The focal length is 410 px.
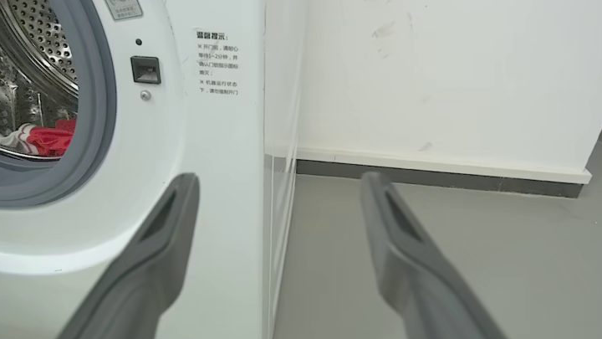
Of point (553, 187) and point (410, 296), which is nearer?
point (410, 296)

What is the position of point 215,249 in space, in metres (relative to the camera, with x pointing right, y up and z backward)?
(-0.084, -0.078, -0.398)

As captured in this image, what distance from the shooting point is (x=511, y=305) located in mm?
741

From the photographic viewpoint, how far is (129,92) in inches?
13.14

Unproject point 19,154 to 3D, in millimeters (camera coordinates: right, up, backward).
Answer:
(-350, 19, -484)

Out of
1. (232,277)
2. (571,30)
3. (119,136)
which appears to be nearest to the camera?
(119,136)

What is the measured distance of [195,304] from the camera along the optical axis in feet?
1.465

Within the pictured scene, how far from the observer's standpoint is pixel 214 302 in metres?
0.443

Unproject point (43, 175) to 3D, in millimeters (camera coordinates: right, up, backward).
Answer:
(-258, -6, -391)

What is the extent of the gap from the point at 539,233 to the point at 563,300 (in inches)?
7.19

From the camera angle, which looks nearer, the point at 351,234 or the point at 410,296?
the point at 410,296

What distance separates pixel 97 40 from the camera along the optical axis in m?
0.312

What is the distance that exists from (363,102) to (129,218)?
0.643 metres

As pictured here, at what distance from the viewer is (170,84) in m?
0.323

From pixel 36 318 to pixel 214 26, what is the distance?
451mm

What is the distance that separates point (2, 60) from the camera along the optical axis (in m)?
0.592

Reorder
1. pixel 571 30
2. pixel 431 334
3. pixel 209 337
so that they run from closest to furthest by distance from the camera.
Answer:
pixel 431 334, pixel 209 337, pixel 571 30

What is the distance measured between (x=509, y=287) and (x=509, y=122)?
0.361 meters

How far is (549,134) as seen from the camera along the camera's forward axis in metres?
0.933

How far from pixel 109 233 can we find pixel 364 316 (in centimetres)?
45.7

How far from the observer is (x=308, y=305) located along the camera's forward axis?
0.721 metres

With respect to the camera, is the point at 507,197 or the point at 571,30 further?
the point at 507,197

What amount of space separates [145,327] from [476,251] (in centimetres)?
87.6
